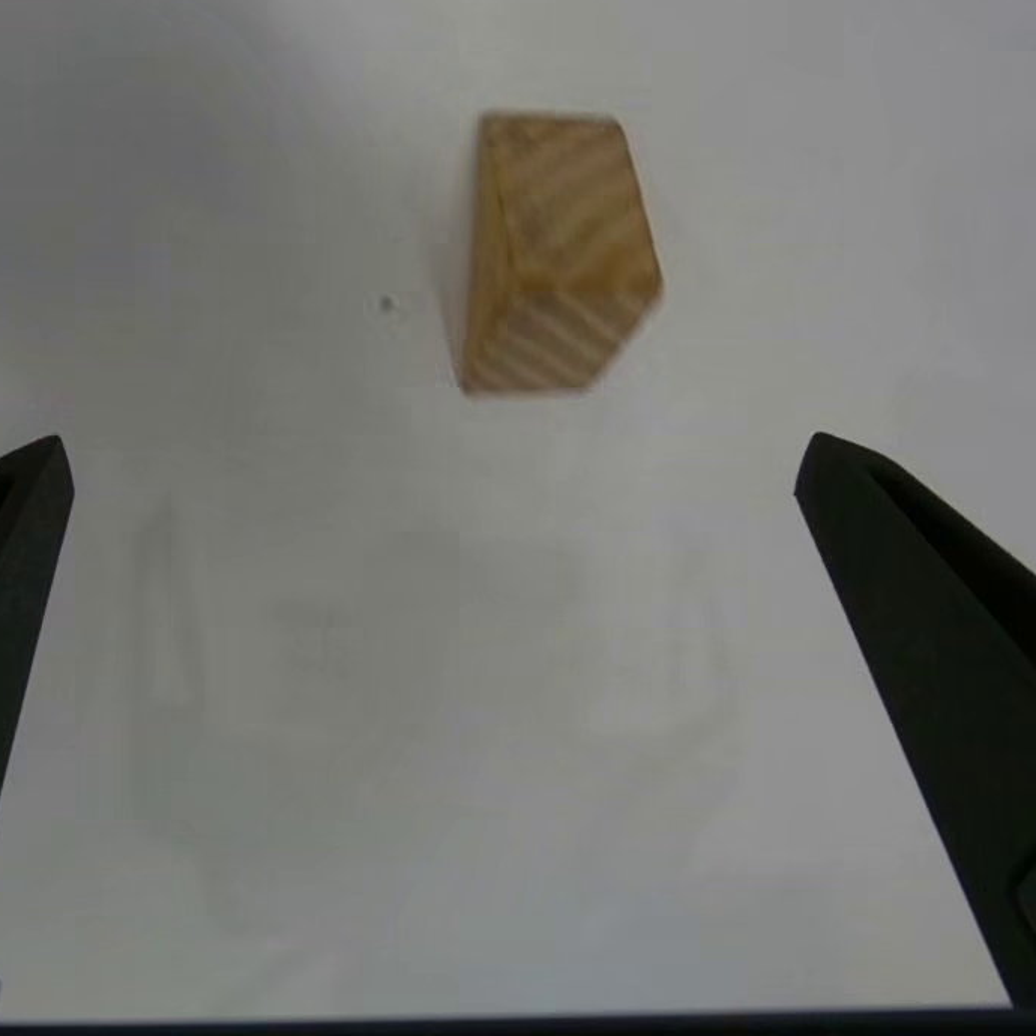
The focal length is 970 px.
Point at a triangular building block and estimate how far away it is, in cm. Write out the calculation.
Location: (557, 252)
Opposite edges: (554, 390), (578, 115)
Apparent size = sqrt((578 - 554)^2 + (390 - 115)^2) = 276 px
True size ≈ 4.8 cm
Depth = focal length * true size / apparent size = 970 * 4.8 / 276 = 16.9 cm
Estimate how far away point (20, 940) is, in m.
0.21
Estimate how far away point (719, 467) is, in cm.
20.1
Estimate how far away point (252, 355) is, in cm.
17.2
